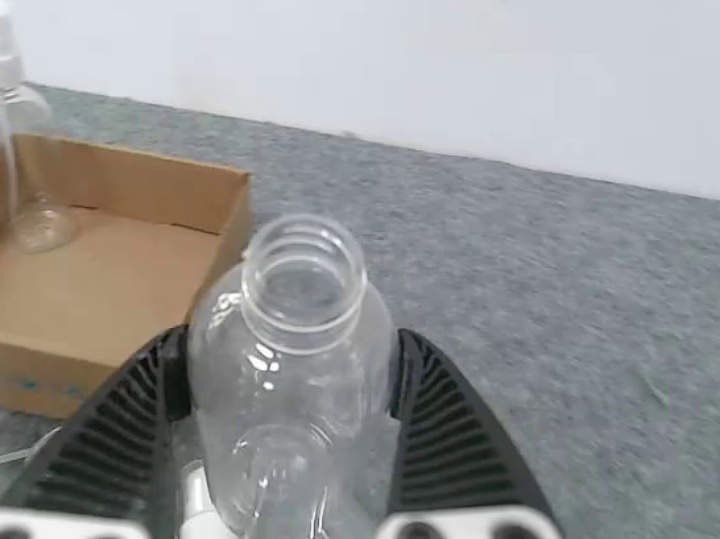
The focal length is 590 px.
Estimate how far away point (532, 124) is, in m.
0.486
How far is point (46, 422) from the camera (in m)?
0.280
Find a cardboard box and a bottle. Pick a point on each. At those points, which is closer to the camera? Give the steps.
Cardboard box: pixel (110, 285), depth ≈ 35.1 cm
Bottle: pixel (292, 335), depth ≈ 11.2 cm
Compare the depths: 11.2 < 35.1
Closer: bottle
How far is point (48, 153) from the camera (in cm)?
36.9
